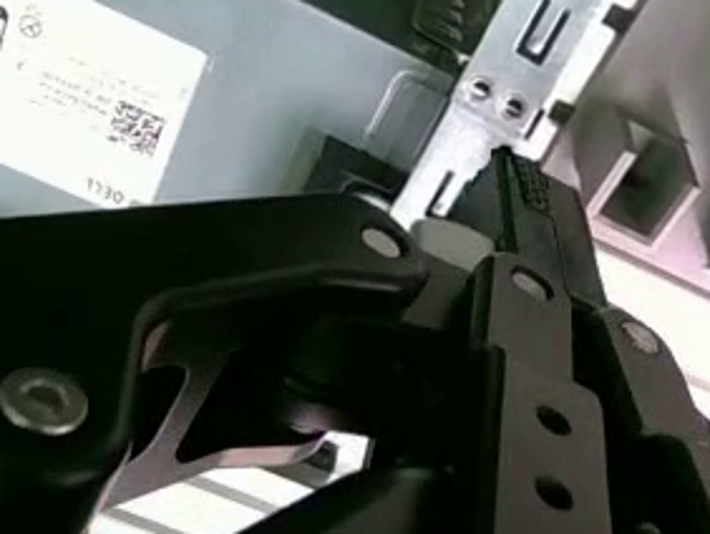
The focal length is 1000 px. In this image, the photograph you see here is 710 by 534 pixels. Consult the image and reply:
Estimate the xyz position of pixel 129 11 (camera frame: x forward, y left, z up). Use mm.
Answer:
(196, 43, 49)

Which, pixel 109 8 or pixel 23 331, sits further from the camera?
pixel 109 8

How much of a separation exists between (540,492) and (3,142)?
164 mm

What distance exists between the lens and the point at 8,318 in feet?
0.273

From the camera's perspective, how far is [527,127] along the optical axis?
183mm

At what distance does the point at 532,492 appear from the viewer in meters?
0.081

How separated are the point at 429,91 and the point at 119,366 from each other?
126 millimetres

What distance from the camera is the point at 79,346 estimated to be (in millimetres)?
83

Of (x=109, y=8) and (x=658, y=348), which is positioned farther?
(x=109, y=8)

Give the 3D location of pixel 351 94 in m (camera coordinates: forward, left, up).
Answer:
(0.199, 0.000, 0.034)

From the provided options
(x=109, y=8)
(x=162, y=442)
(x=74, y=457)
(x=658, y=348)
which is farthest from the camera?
(x=109, y=8)

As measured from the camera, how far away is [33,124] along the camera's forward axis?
0.693 feet

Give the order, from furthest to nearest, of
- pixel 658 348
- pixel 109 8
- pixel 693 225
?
pixel 693 225 → pixel 109 8 → pixel 658 348

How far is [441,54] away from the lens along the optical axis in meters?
0.201

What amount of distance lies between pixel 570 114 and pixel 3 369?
305mm

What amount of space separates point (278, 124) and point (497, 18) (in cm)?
5.2

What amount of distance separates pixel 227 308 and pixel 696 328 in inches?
13.48

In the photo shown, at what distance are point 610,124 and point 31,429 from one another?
0.971ft

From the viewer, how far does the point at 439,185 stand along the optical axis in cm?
19.3

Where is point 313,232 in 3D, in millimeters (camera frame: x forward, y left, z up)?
(111, 4, 4)

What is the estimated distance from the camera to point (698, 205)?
36.7 cm

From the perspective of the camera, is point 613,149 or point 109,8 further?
point 613,149

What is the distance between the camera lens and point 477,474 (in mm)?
82
